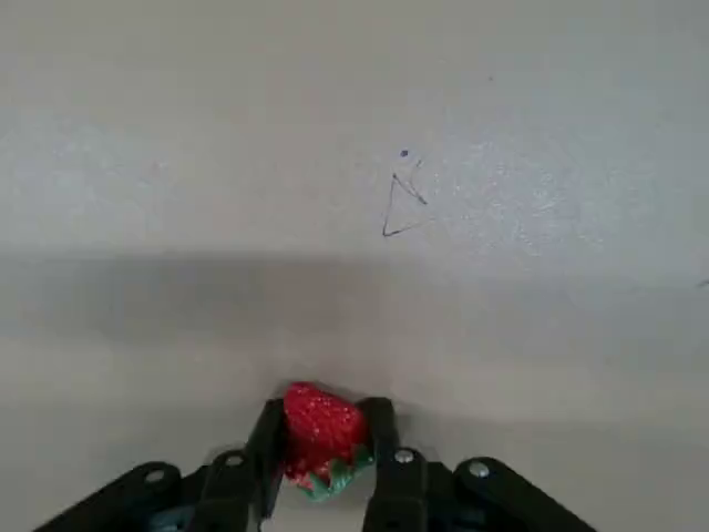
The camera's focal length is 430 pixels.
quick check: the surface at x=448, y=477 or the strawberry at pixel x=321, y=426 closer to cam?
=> The surface at x=448, y=477.
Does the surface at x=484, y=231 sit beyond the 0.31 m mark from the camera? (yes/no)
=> No.
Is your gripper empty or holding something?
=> Holding something
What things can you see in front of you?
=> A strawberry, black gripper fingers, and a pale surface with pen marks
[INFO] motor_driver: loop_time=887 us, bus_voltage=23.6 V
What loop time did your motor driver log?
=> 887 us
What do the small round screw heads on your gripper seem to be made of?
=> Metal
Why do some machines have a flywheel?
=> A flywheel stores rotational energy and helps keep the machine's speed steady.
